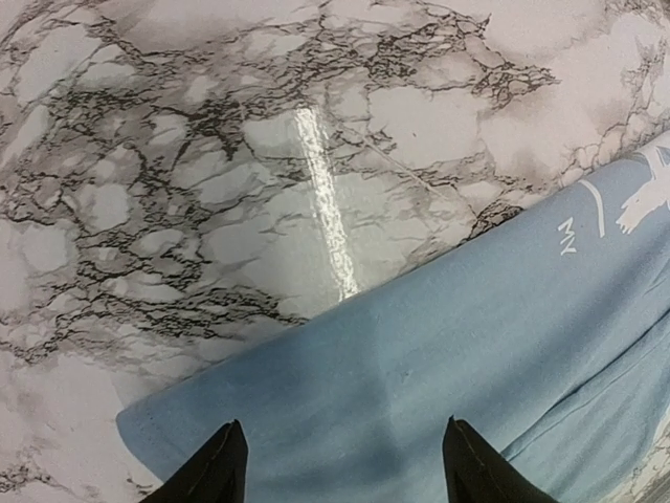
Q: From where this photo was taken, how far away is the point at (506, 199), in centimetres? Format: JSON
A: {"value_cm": 16.5}
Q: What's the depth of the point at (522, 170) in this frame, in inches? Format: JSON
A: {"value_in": 6.5}
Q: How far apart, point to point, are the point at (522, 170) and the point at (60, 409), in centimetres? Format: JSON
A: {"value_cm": 28.0}
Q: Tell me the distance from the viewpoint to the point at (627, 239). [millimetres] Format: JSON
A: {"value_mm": 170}
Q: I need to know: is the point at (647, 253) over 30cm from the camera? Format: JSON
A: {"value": false}
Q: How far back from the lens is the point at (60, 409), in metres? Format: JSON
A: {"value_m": 0.137}
